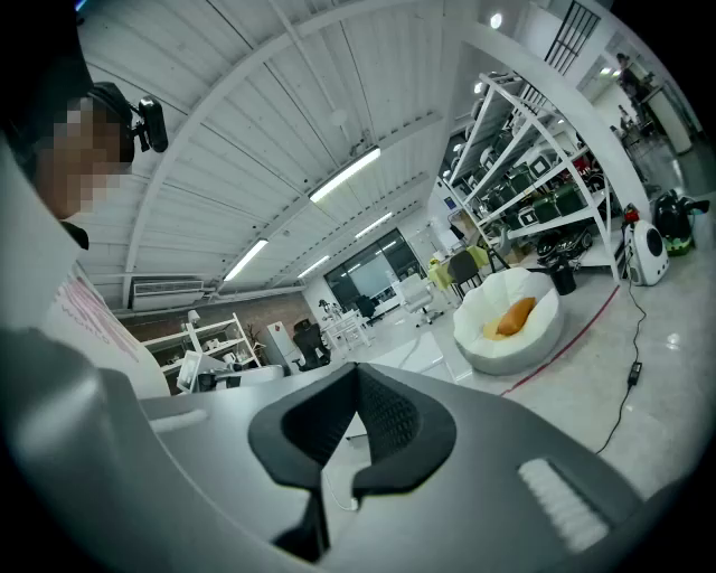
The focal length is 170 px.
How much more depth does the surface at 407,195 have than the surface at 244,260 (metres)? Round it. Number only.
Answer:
1.9
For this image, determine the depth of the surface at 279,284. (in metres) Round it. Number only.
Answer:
5.0
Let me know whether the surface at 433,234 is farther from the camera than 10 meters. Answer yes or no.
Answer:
no
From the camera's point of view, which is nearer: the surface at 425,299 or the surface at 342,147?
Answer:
surface at 342,147
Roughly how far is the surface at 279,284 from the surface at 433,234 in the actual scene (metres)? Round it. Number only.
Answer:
5.2
